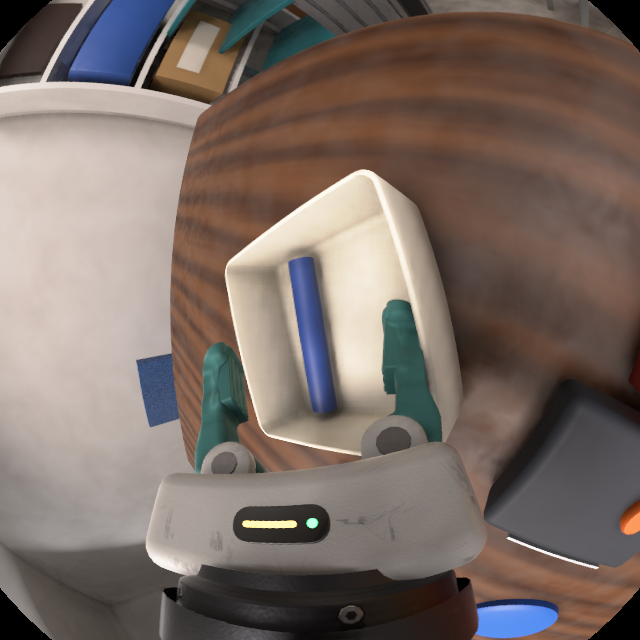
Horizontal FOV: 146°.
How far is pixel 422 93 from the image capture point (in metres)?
0.109

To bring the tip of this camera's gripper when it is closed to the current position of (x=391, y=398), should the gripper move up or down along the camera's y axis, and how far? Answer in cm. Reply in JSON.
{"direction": "down", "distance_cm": 4.2}

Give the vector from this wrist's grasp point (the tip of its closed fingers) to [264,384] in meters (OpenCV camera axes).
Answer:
(-0.035, 0.038, 0.056)

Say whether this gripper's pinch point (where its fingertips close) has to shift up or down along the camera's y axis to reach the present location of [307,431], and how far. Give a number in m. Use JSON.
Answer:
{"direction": "down", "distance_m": 0.064}

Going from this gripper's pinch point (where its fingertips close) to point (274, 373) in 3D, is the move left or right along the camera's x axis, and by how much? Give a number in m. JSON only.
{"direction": "left", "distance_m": 0.029}

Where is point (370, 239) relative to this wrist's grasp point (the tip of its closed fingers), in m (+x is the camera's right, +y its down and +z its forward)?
(0.038, -0.060, 0.028)

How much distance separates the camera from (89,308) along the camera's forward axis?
0.970m

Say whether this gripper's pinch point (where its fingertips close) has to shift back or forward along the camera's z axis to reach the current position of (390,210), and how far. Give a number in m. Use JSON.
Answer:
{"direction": "back", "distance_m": 0.033}

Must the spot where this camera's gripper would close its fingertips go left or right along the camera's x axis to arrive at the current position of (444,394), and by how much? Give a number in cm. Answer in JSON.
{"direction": "right", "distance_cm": 5.8}

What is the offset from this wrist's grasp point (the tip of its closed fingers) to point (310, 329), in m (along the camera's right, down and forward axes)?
(0.000, -0.003, 0.047)

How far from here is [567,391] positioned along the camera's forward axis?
72 mm

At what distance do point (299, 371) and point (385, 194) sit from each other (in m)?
0.154

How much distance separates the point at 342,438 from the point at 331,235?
0.129 metres

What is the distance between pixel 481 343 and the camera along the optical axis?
0.117m

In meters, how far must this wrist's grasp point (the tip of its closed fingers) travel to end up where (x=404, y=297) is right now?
0.063

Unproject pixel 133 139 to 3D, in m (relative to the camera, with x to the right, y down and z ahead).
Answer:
(-0.977, -0.946, 0.815)

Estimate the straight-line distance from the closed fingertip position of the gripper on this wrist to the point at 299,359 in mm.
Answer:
87

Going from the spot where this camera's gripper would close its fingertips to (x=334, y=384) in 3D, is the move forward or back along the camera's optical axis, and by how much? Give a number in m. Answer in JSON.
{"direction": "forward", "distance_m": 0.056}

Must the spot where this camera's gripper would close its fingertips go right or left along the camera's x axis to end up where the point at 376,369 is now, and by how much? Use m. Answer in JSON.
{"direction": "right", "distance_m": 0.043}

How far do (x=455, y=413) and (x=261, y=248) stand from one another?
0.149 m
